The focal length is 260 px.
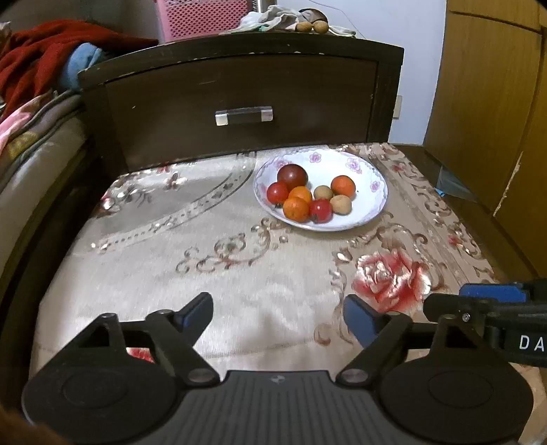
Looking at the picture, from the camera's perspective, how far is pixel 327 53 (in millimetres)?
329

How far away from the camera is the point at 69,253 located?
27.3 centimetres

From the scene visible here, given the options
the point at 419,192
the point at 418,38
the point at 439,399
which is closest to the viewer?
the point at 439,399

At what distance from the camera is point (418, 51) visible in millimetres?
646

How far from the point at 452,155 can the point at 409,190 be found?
0.58 m

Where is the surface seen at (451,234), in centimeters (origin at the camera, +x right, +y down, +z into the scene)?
(24.1, 1.3, 29.4)

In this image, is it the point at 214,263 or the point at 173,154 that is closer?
the point at 214,263

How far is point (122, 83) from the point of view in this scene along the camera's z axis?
0.31 meters

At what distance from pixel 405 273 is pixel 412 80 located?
795 millimetres

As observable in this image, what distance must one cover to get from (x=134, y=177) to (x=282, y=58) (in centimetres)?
31.2

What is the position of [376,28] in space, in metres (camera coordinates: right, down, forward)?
(0.317, -0.612, 0.597)

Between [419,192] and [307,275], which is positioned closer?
[307,275]

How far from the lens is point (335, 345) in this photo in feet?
0.69

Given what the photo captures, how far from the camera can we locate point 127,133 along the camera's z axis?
368 mm

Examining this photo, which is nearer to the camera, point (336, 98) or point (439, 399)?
point (439, 399)

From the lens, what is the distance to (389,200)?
1.146 feet

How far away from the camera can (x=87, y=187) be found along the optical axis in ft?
1.20

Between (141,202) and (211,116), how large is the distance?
17.2cm

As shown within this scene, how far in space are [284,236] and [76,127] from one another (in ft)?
1.28

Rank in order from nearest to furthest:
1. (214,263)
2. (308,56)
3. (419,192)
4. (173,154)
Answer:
1. (214,263)
2. (308,56)
3. (419,192)
4. (173,154)

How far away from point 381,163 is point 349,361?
1.107 feet

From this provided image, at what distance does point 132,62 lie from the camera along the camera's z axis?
0.956ft

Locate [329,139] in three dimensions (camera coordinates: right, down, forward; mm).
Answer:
(97, -146, 434)
